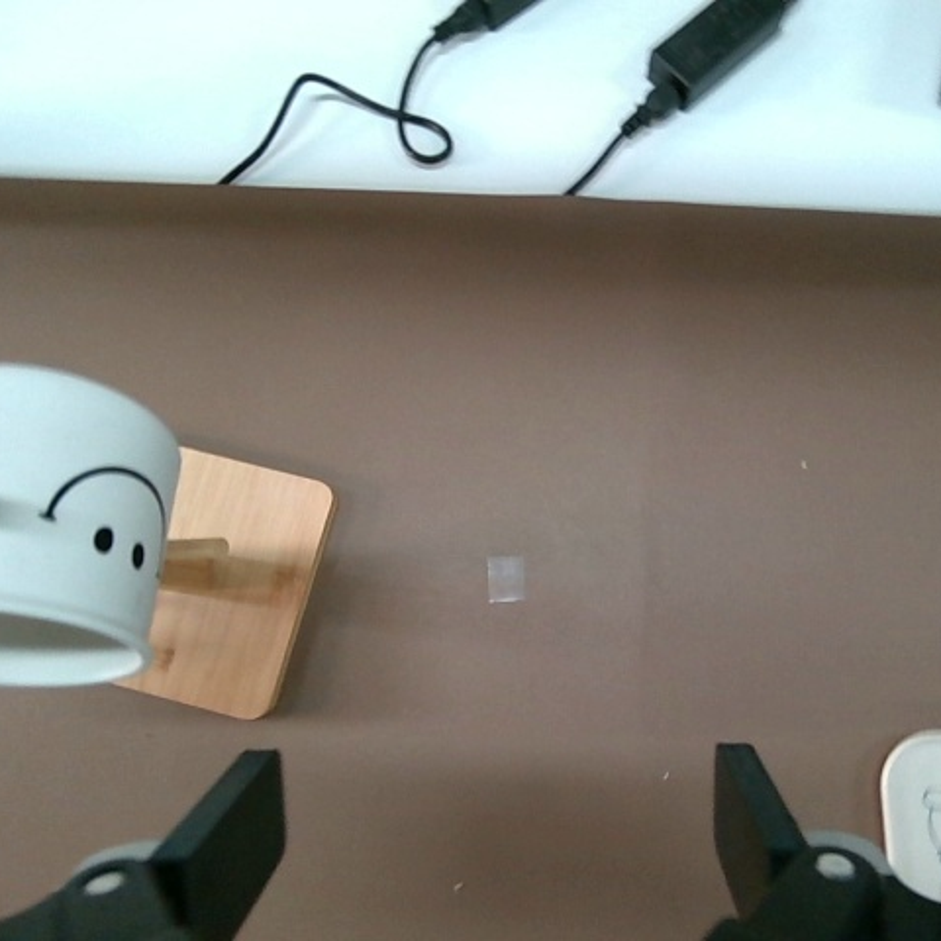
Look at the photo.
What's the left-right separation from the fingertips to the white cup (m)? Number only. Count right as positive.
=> -0.146
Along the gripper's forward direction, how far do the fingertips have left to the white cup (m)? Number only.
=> 0.075
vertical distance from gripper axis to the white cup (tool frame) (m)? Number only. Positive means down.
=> -0.054
